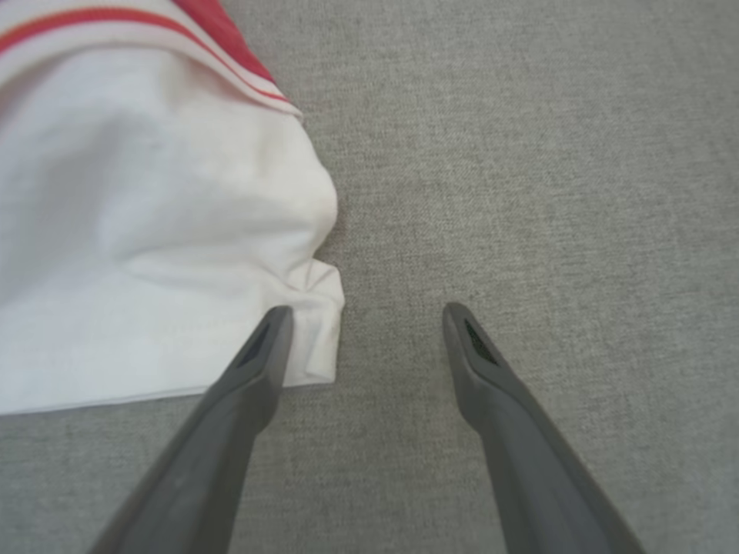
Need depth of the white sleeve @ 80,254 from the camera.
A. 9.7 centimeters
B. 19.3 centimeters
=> A.
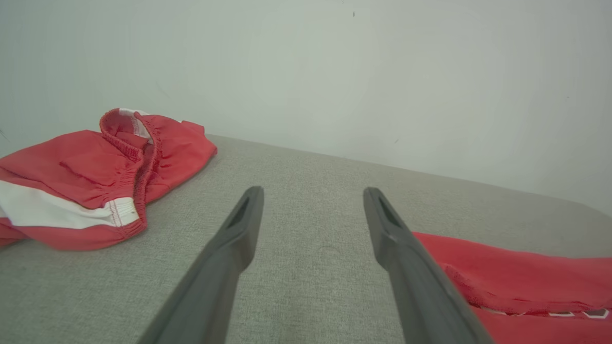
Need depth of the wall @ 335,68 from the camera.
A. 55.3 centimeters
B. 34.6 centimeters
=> A.
